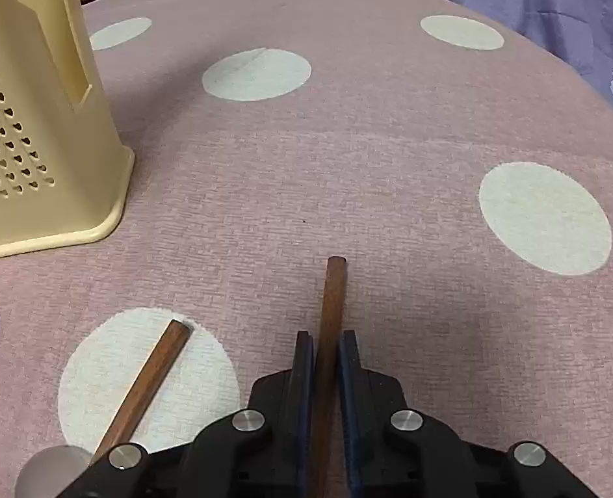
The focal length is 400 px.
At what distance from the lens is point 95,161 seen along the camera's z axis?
0.496ft

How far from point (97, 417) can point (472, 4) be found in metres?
0.631

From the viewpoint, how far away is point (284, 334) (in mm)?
136

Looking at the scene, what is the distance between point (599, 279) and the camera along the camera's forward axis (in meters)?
0.138

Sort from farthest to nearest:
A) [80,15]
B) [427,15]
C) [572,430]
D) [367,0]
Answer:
[367,0] → [427,15] → [80,15] → [572,430]

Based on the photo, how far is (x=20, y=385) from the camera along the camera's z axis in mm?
123

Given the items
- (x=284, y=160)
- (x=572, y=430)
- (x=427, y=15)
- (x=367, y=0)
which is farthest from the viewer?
(x=367, y=0)

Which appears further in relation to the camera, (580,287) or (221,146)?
(221,146)

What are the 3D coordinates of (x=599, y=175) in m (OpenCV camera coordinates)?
(0.160, -0.040, 0.174)

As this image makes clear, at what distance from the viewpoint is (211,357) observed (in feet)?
0.430

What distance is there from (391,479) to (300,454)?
0.018 metres

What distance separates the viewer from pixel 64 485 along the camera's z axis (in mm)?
102

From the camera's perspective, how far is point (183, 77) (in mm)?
242

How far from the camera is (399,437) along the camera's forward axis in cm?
7.1

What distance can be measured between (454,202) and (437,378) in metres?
0.080

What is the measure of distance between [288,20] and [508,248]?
0.832 ft

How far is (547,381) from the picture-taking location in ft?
0.383

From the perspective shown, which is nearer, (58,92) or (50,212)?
(58,92)

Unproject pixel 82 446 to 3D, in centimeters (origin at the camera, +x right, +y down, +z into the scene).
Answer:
(-7.9, 6.9, 11.1)

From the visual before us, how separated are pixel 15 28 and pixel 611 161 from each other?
287 millimetres

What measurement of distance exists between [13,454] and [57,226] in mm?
101

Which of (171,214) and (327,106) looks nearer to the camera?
(171,214)

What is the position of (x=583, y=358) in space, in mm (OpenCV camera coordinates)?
(103, 42, 120)
